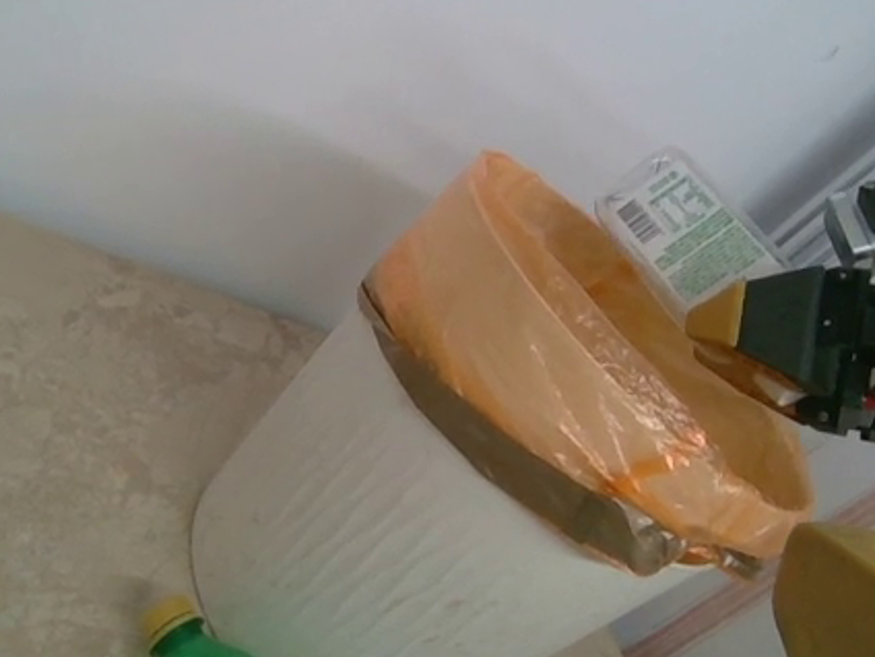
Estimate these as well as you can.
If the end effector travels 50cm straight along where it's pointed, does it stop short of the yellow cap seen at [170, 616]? no
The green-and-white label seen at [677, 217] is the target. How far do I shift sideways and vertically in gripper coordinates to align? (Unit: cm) 18.3cm right / 10.8cm down
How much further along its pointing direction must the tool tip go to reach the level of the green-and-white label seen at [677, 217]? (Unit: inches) 14.8in
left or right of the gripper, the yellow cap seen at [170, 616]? left
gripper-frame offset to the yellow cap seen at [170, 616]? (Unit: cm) 10.8cm left / 28.9cm down / 24.1cm forward
